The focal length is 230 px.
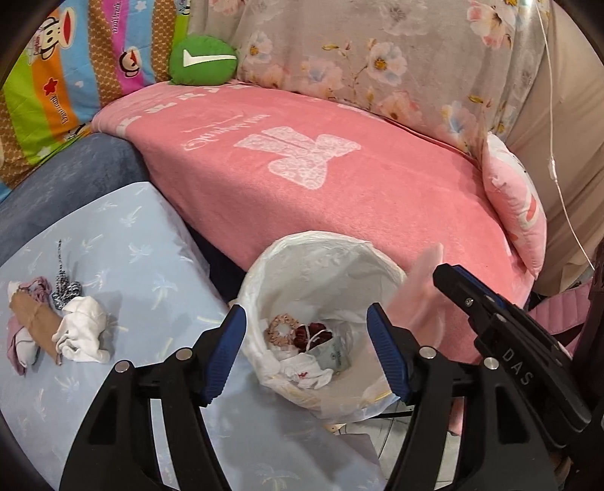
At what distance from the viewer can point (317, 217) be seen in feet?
1.172

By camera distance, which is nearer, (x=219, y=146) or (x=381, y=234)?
(x=381, y=234)

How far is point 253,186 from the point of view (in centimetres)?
37.7

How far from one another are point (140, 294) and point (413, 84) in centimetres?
95.4

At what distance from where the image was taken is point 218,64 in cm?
78.2

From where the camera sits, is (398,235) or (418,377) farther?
(398,235)

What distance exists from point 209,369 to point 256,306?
18.2cm

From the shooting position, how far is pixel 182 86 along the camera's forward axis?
75.1 centimetres

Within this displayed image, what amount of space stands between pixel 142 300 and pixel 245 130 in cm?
43.8

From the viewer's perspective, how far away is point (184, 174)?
44.2 centimetres

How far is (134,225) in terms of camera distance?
308 millimetres

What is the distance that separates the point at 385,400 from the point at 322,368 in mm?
207

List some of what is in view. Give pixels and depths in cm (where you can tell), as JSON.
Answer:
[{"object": "green cushion", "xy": [202, 59]}, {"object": "pink blanket", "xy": [340, 181], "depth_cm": 41.3}, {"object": "dark red scrunchie", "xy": [315, 334], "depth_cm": 46.7}, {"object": "white sock", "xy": [308, 374], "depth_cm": 38.5}, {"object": "lined bin", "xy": [321, 261], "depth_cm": 37.8}, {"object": "pale blue tabletop", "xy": [144, 257], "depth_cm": 27.5}]

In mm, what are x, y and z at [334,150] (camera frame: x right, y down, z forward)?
(61, -219, 494)

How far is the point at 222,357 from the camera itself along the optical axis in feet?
0.284

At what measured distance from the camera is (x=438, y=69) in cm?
52.5

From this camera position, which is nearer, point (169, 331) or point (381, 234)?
point (169, 331)

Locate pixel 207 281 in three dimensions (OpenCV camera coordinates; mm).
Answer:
(-137, 46, 296)
